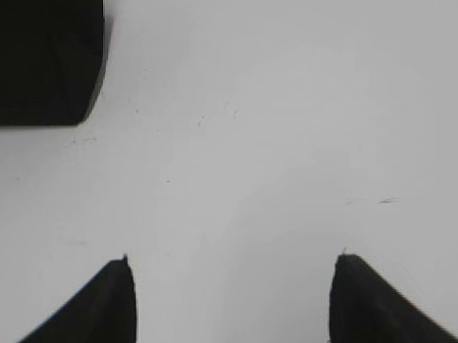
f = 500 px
Teleop check — nudging the hand 49 cm forward, would it still be short of the bag at (14, 50)?
nope
how much do i slide the jaws over and up or down so they're lined up on the bag at (14, 50)
15.7 cm to the left, 1.6 cm up
